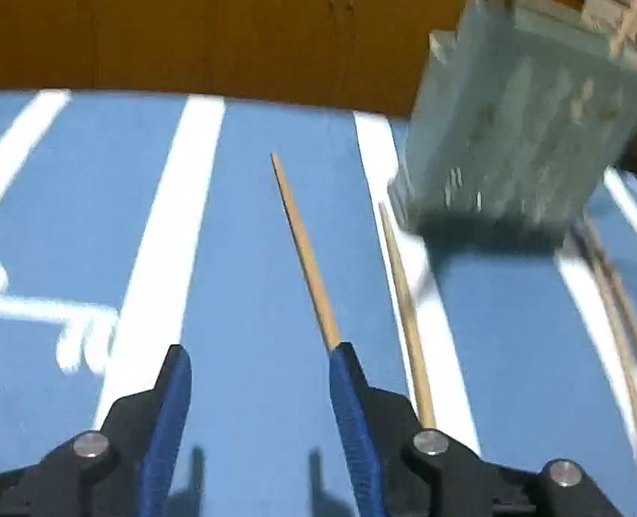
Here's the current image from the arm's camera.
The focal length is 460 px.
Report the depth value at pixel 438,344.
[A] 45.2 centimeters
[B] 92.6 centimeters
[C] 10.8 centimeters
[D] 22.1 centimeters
D
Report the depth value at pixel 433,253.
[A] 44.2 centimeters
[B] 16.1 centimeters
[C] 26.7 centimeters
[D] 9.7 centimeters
C
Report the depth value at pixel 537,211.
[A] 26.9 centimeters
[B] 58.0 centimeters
A
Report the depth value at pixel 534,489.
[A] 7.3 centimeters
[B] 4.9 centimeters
A
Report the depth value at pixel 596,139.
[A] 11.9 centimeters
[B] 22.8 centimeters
B
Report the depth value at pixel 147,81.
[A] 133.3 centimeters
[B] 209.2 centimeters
A
